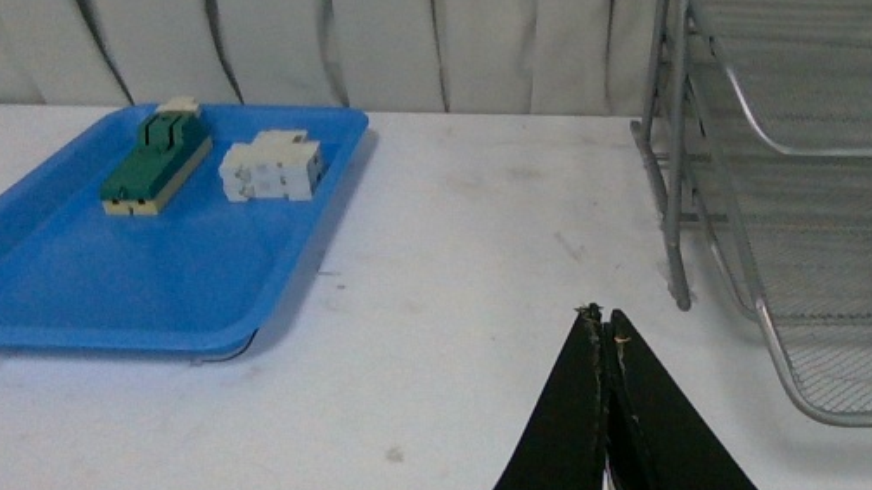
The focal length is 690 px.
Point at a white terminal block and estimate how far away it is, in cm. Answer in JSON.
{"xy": [270, 168], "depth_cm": 58.0}
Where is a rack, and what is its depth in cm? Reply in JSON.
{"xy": [677, 172], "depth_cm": 49.7}
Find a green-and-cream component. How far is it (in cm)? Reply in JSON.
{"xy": [151, 158], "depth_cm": 60.1}
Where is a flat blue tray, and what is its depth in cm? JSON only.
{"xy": [82, 272], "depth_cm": 50.9}
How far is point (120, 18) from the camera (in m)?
0.673
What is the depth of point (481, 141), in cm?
69.0
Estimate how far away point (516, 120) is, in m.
0.732
